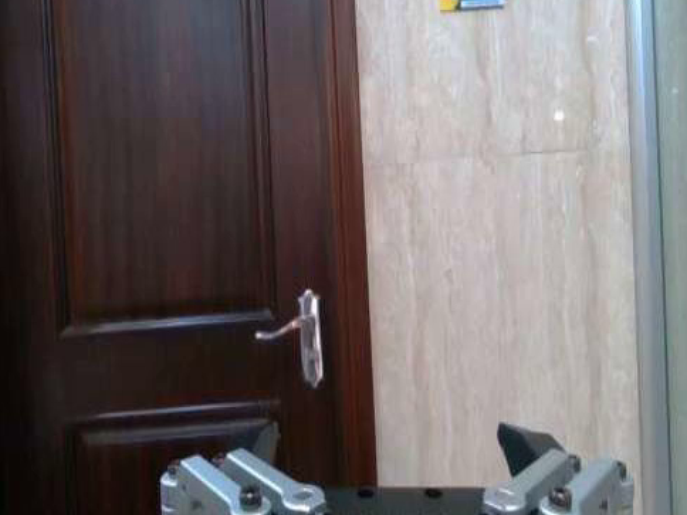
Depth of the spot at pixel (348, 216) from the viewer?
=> 828 mm or so.
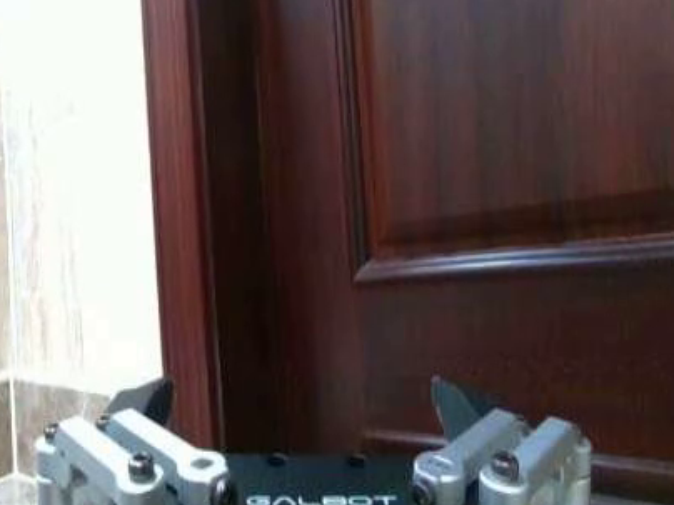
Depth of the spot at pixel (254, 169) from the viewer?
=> 653 mm or so.
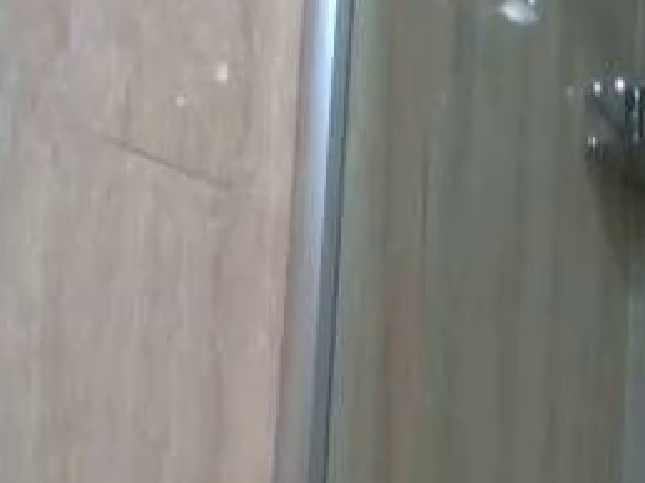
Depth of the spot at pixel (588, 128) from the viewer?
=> 662 mm or so.
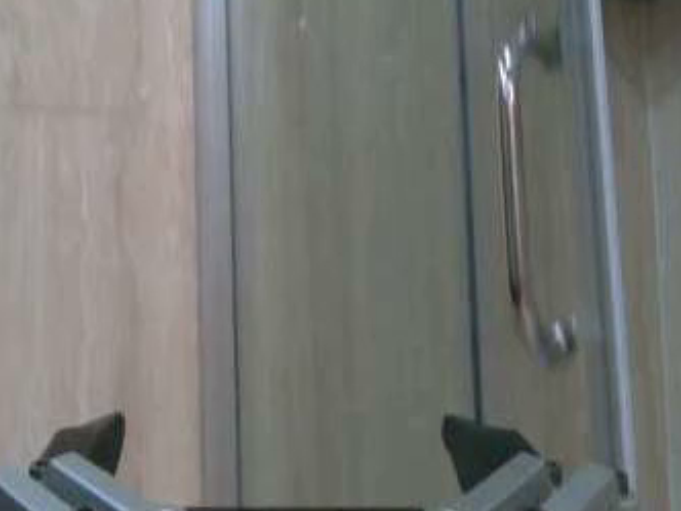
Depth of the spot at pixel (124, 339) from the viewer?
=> 698 mm or so.
